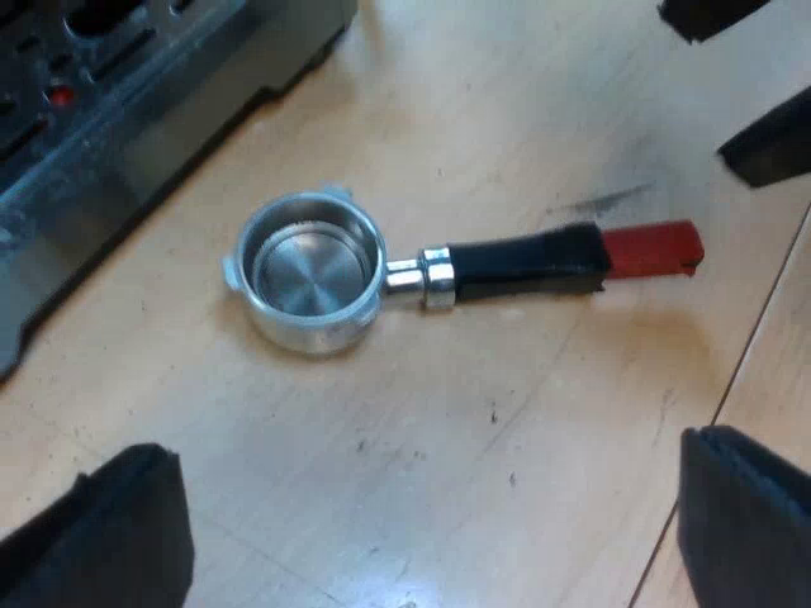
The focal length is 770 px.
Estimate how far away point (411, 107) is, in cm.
39.8
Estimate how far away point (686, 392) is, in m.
0.344
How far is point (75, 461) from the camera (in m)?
0.290
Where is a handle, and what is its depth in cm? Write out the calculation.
Location: (564, 260)
Endpoints: (454, 276), (607, 254)
Size in pixels = √((607 - 454)² + (276 - 254)²) = 155 px
True size ≈ 7.0 cm
Depth = focal length × true size / size in pixels = 770 × 7.0 / 155 = 34.8 cm
